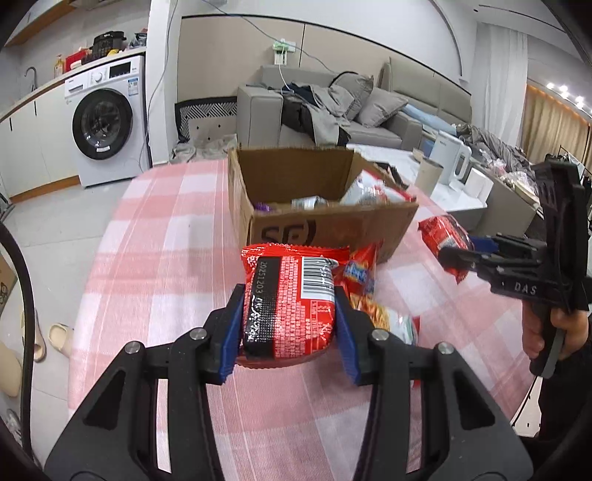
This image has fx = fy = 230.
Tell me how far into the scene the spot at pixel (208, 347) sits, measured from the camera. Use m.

approximately 0.072 m

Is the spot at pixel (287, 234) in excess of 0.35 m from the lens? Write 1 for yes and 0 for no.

0

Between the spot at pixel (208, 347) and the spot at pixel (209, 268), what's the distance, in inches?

approximately 11.4 in

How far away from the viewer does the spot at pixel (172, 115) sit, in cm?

approximately 187.7 cm

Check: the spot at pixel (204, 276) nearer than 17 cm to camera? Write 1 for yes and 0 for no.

0

